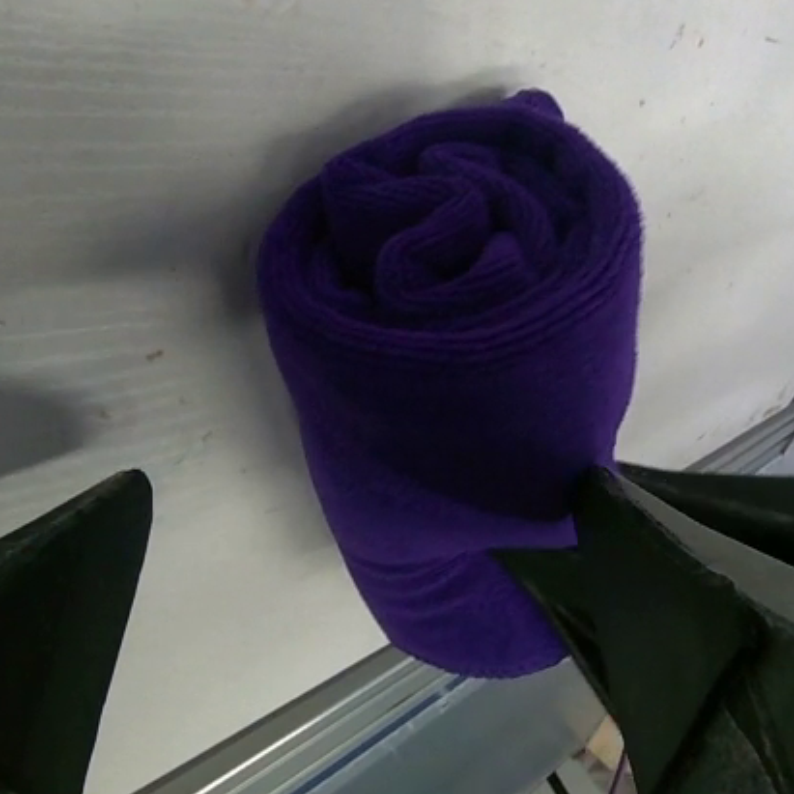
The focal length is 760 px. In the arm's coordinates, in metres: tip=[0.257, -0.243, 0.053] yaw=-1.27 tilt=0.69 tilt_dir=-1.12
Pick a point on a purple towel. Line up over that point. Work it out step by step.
Purple towel: pixel (451, 277)
Going straight down, the gripper lands at: (363, 474)
Error right in the picture ≈ 0.023 m
Error up in the picture ≈ 0.036 m
Picture right, in the arm's axes = (cos(yaw), sin(yaw)) = (cos(-1.27), sin(-1.27)) = (0.296, -0.955)
Picture up, in the arm's axes = (-sin(yaw), cos(yaw)) = (0.955, 0.296)
Move = error right · picture right + error up · picture up = 0.023 · (0.296, -0.955) + 0.036 · (0.955, 0.296) = (0.041, -0.011) m
Target = tip + move = (0.257, -0.243) + (0.041, -0.011) = (0.298, -0.254) m
Length of the move = √(0.041² + (-0.011)²) = 0.042 m
Lined up to begin with (within 0.02 m)? 0.042 ≥ 0.02, so no
